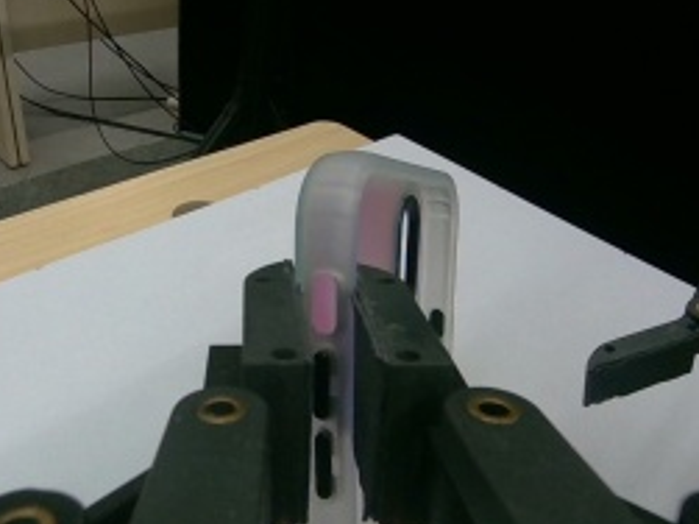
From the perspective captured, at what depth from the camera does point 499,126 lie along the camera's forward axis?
1.111 meters

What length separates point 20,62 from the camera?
2094 mm

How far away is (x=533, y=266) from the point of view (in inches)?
19.37

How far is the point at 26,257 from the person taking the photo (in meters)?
0.427

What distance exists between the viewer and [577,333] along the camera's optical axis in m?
0.439

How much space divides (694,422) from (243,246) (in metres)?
0.312

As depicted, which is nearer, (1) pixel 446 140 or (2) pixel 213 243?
(2) pixel 213 243

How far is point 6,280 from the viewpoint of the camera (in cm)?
40.6

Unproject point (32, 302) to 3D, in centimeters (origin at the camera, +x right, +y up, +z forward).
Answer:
(-20.4, -2.6, 36.6)

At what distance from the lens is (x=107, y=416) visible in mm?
312

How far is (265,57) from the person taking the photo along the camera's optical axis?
1.410m

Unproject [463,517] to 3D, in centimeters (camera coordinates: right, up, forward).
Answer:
(1.2, -2.8, 6.7)

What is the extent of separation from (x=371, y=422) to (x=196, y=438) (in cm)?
2.7

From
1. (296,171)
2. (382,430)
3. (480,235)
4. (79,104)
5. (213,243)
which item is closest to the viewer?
(382,430)

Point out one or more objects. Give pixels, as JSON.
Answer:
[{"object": "phone case", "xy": [377, 235]}]

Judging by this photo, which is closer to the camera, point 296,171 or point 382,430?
point 382,430

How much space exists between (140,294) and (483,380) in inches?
8.98

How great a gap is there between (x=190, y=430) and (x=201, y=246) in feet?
1.282
